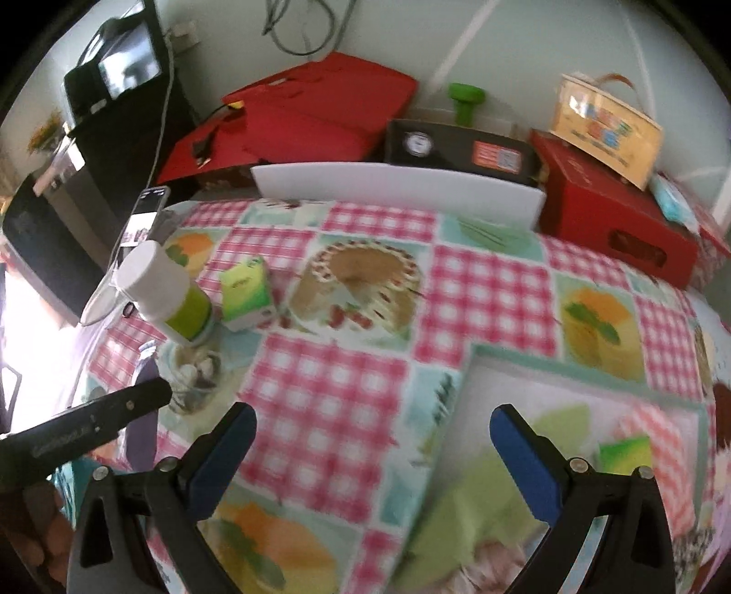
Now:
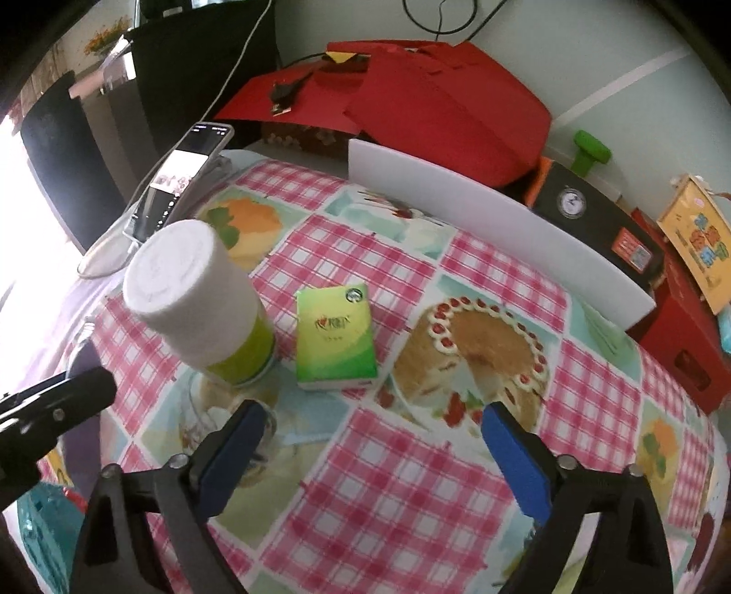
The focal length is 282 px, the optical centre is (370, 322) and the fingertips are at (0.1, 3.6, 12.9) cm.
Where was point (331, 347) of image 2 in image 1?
[240, 297]
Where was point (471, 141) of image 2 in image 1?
[328, 134]
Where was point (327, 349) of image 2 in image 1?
[238, 299]
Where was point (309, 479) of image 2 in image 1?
[242, 390]
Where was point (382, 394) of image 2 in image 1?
[283, 320]
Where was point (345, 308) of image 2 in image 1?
[248, 272]
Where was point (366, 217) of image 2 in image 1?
[267, 217]
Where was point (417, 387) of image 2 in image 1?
[306, 309]
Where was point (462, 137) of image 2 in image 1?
[321, 134]
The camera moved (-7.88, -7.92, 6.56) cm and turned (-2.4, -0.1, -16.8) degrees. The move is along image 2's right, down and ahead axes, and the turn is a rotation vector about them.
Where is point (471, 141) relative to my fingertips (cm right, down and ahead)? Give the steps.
Match in image 1: (328, 134)
Lens distortion: too large to triangulate
Estimated depth ≈ 22.0 cm
Right of the camera ≈ 9.8 cm
Down from the camera ≈ -17.6 cm
Offset = (right, down, depth) − fingertips = (9.8, -17.6, 22.0) − (0.1, 3.6, 12.9) = (9.7, -21.2, 9.1) cm
Would closing now pinch that exact spot? no
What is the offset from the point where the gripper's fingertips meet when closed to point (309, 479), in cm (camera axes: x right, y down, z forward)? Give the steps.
Match in image 1: (242, 390)
Lens distortion: too large to triangulate
Estimated depth ≈ 14.6 cm
Right of the camera ≈ -3.6 cm
Down from the camera ≈ 9.4 cm
Offset = (right, down, depth) − fingertips = (-3.6, 9.4, 14.6) − (0.1, 3.6, 12.9) = (-3.7, 5.8, 1.7) cm
Would closing now pinch that exact spot? no
